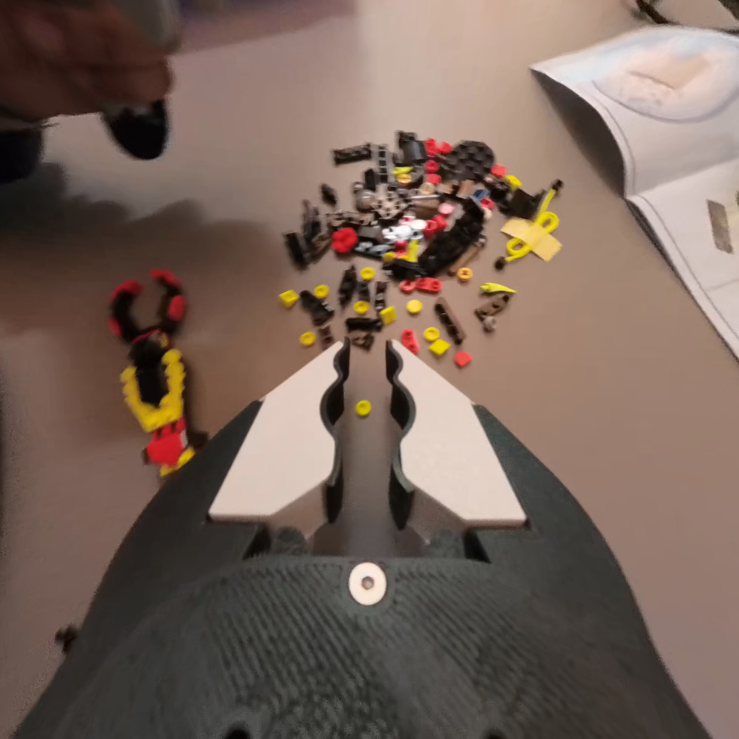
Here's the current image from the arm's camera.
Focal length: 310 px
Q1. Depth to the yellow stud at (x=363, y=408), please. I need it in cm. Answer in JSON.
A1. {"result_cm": 17}

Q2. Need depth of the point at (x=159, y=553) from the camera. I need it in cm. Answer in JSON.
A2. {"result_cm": 6}

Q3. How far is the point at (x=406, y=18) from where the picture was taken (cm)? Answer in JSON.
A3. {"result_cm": 25}

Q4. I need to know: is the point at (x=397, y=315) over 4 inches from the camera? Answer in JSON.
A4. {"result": true}

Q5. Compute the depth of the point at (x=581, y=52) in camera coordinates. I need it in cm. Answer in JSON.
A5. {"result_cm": 23}

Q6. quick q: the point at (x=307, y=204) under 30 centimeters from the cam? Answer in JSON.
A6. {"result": true}

